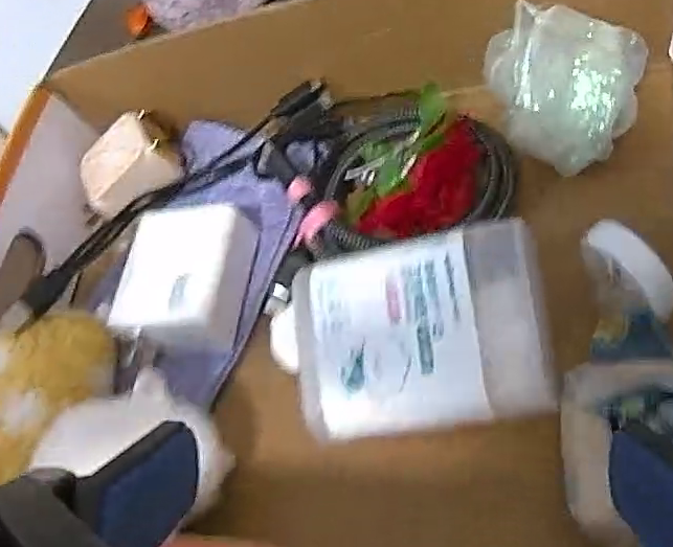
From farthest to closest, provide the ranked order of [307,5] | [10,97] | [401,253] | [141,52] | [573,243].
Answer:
[10,97] > [141,52] > [307,5] > [573,243] > [401,253]

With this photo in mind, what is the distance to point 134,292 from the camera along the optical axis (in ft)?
1.09

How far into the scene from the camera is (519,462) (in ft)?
0.86

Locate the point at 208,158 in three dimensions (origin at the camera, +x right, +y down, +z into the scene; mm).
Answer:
(-64, -57, 385)

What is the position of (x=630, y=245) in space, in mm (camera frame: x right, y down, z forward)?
(96, -9, 242)

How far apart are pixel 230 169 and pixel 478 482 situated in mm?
193

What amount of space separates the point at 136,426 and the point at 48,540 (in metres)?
0.20

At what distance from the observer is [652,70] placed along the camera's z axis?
314 mm

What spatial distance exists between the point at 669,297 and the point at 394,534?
126 mm

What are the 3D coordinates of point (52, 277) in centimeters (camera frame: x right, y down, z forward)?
(-12.4, 0.2, 32.5)

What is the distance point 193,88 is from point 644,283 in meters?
0.24

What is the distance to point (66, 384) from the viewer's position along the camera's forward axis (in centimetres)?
29.8

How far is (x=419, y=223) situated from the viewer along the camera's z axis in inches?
11.70

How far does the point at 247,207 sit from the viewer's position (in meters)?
0.36

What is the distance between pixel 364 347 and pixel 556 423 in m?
0.07

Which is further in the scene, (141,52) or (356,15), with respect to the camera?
(141,52)

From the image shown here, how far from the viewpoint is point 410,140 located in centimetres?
30.4

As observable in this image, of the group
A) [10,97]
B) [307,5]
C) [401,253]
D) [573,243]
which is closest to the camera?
[401,253]

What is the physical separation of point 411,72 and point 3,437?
235 millimetres

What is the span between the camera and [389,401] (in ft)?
0.81

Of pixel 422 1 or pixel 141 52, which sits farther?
pixel 141 52

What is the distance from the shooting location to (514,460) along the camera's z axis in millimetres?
262

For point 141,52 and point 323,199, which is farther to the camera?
point 141,52
